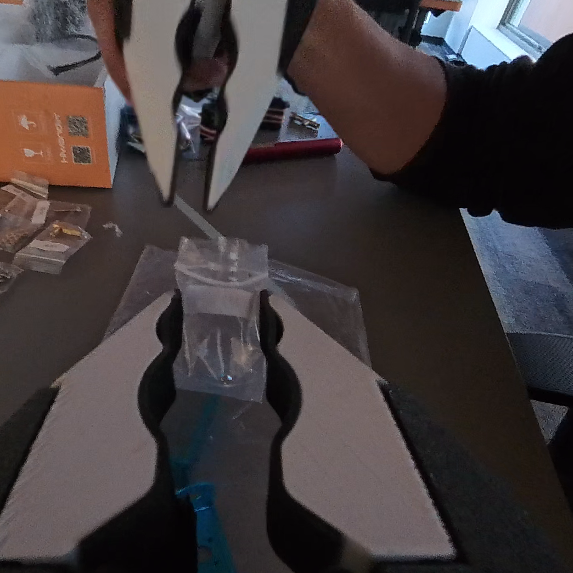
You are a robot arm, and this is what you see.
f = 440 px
more remote of point (x=135, y=452) and point (x=475, y=107) - point (x=475, y=107)
depth order point (x=517, y=482) vs point (x=153, y=180) - farther - point (x=153, y=180)
point (x=124, y=253) depth value - 0.34 metres
